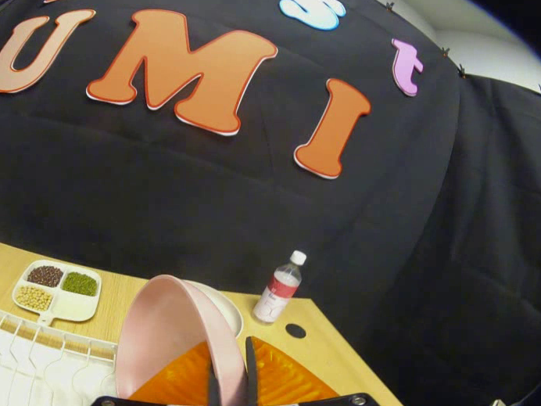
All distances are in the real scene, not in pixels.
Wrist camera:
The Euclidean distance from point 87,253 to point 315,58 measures 78.6 cm.
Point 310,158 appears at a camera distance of 62.1 cm.
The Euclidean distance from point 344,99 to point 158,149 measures 48.3 cm.
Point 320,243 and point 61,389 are 69.5 cm apart.
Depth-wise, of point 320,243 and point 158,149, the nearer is point 158,149.
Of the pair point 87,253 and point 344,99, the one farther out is point 344,99.
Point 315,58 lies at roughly 55.1 cm from the camera.
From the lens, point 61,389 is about 13.9 cm away.
